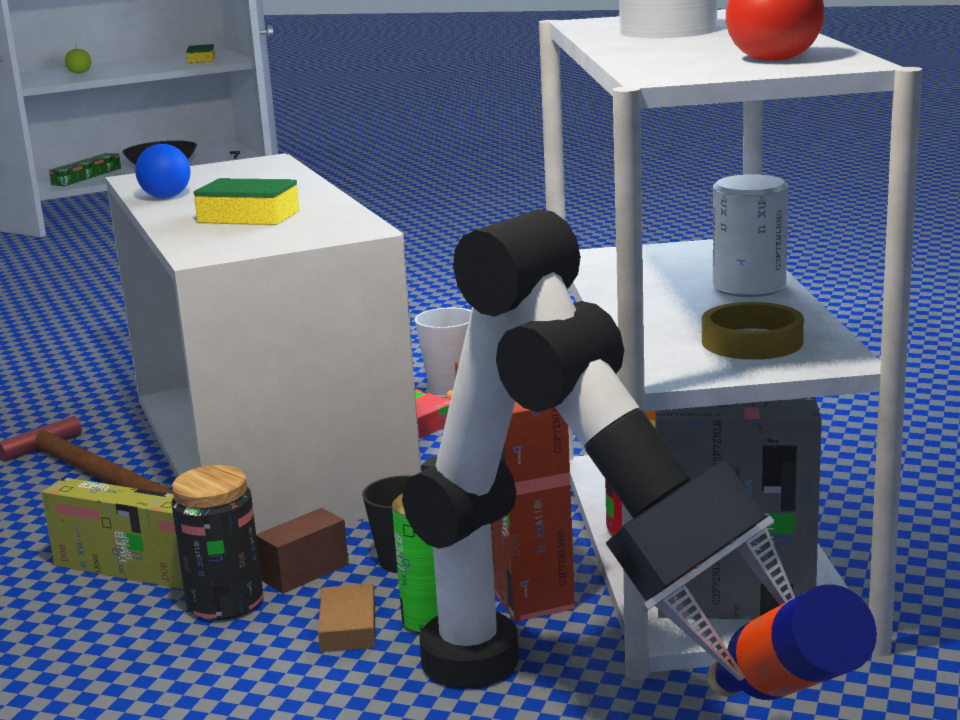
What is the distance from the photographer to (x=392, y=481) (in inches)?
59.92

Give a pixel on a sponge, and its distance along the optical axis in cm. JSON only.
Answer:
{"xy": [246, 201], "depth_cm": 159.9}

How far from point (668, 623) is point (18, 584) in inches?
27.32

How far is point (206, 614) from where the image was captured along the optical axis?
4.639ft

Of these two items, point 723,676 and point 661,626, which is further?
point 661,626

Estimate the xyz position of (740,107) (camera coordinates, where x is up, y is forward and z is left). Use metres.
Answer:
(0.678, 3.804, -0.699)

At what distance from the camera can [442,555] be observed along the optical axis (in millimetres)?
1262

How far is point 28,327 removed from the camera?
92.40 inches

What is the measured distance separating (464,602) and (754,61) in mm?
535

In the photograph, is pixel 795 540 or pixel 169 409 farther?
pixel 169 409

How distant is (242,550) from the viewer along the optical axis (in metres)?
1.402

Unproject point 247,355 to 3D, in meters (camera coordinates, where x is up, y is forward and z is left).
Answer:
(0.005, 1.504, 0.247)

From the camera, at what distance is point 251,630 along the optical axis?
4.590 ft

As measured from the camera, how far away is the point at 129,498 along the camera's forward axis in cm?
149.0

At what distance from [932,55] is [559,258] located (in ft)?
12.107

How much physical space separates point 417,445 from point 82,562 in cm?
38.7

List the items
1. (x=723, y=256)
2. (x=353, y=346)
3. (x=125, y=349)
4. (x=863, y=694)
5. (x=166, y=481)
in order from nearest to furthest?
(x=863, y=694)
(x=723, y=256)
(x=353, y=346)
(x=166, y=481)
(x=125, y=349)

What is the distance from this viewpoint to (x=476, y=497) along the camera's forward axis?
123.0 cm
